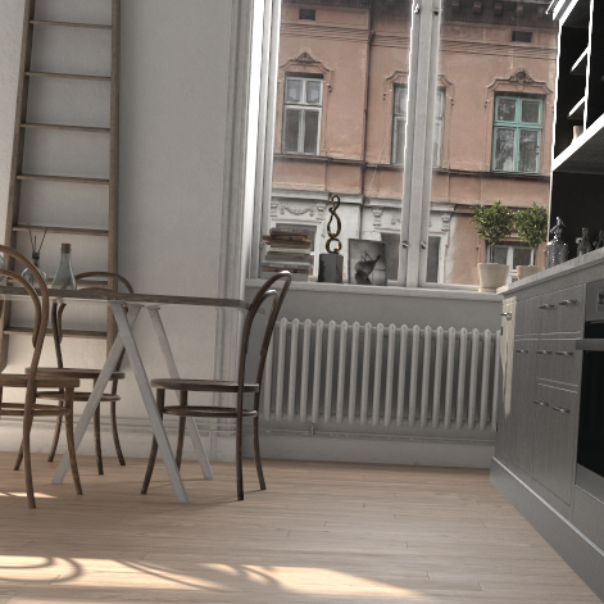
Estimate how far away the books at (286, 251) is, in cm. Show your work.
Endpoints: (266, 252), (312, 251)
Actual size ≈ 24.9 cm
Apparent size = sqrt((312 - 266)^2 + (252 - 251)^2) = 46 px
Focal length ≈ 1140 px
Depth = focal length * actual size / apparent size = 1140 * 24.9 / 46 = 617.1 cm
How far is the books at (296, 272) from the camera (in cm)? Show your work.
Endpoints: (262, 272), (310, 272)
Actual size ≈ 26.0 cm
Apparent size = 310 - 262 = 48 px
Depth = focal length * actual size / apparent size = 1140 * 26.0 / 48 = 617.5 cm
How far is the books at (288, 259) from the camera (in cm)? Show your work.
Endpoints: (263, 258), (313, 258)
Actual size ≈ 26.9 cm
Apparent size = 313 - 263 = 50 px
Depth = focal length * actual size / apparent size = 1140 * 26.9 / 50 = 613.3 cm
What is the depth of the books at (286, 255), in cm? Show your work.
Endpoints: (265, 255), (313, 253)
Actual size ≈ 26.0 cm
Apparent size = sqrt((313 - 265)^2 + (255 - 253)^2) = 48 px
Depth = focal length * actual size / apparent size = 1140 * 26.0 / 48 = 617.5 cm
